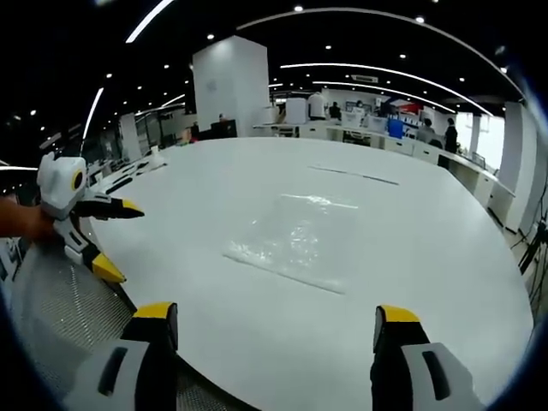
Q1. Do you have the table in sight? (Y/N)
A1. Y.

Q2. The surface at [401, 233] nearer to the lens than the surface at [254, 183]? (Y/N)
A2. Y.

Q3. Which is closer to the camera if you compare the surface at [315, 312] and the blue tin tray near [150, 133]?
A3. This photo doesn't show any blue tin tray.

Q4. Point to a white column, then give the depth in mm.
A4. [227, 86], 2109 millimetres

